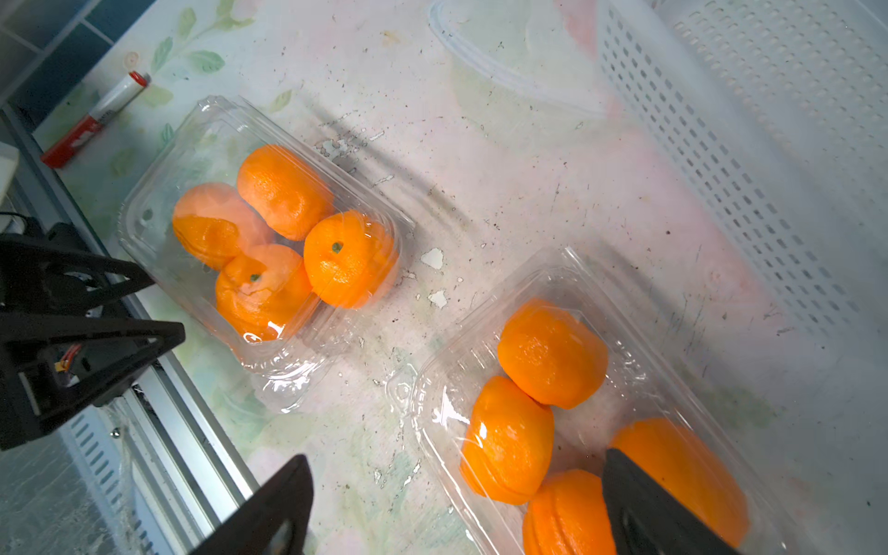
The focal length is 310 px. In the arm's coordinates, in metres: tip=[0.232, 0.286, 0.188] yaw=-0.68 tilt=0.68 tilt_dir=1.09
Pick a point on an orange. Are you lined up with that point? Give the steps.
Orange: pixel (553, 355)
Going straight down, the gripper lands at: (475, 403)
Gap right in the image ~ 0.050 m
Gap up in the image ~ 0.030 m
Image right, in the arm's axes = (cos(yaw), sin(yaw)) = (cos(-0.68), sin(-0.68)) = (0.778, -0.629)
Image up, in the arm's axes = (-sin(yaw), cos(yaw)) = (0.629, 0.778)
Move = gap right * image right + gap up * image up = 0.050 * (0.778, -0.629) + 0.030 * (0.629, 0.778) = (0.058, -0.008) m
Goal = tip + move = (0.232, 0.286) + (0.058, -0.008) = (0.290, 0.278) m
Length of the move = sqrt(0.058**2 + (-0.008)**2) = 0.059 m
Lined up (within 0.02 m)? 0.059 >= 0.02, so no
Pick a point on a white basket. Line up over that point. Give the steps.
White basket: pixel (754, 83)
Going straight down, the gripper lands at: (475, 403)
Gap right in the image ~ 0.242 m
Gap up in the image ~ 0.250 m
Image right, in the arm's axes = (cos(yaw), sin(yaw)) = (cos(-0.68), sin(-0.68)) = (0.778, -0.629)
Image up, in the arm's axes = (-sin(yaw), cos(yaw)) = (0.629, 0.778)
Move = gap right * image right + gap up * image up = 0.242 * (0.778, -0.629) + 0.250 * (0.629, 0.778) = (0.346, 0.042) m
Goal = tip + move = (0.232, 0.286) + (0.346, 0.042) = (0.578, 0.328) m
Length of the move = sqrt(0.346**2 + 0.042**2) = 0.349 m
Lined up already (within 0.02 m)? 0.349 >= 0.02, so no
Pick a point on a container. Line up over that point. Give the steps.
Container: pixel (223, 132)
Going straight down, the gripper lands at: (475, 403)
Gap right in the image ~ -0.286 m
Gap up in the image ~ 0.256 m
Image right, in the arm's axes = (cos(yaw), sin(yaw)) = (cos(-0.68), sin(-0.68)) = (0.778, -0.629)
Image up, in the arm's axes = (-sin(yaw), cos(yaw)) = (0.629, 0.778)
Move = gap right * image right + gap up * image up = -0.286 * (0.778, -0.629) + 0.256 * (0.629, 0.778) = (-0.061, 0.379) m
Goal = tip + move = (0.232, 0.286) + (-0.061, 0.379) = (0.171, 0.665) m
Length of the move = sqrt((-0.061)**2 + 0.379**2) = 0.384 m
Lined up already (within 0.02 m)? 0.384 >= 0.02, so no
